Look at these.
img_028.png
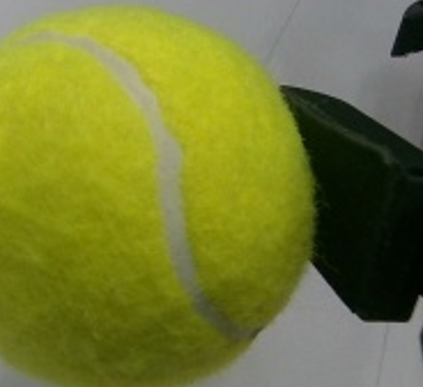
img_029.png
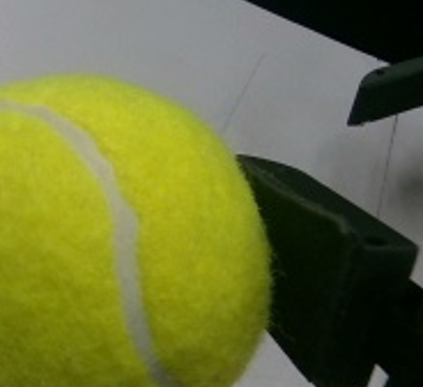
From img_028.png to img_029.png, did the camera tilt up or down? Up.
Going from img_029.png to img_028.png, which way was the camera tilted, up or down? Down.
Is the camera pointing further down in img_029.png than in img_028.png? No.
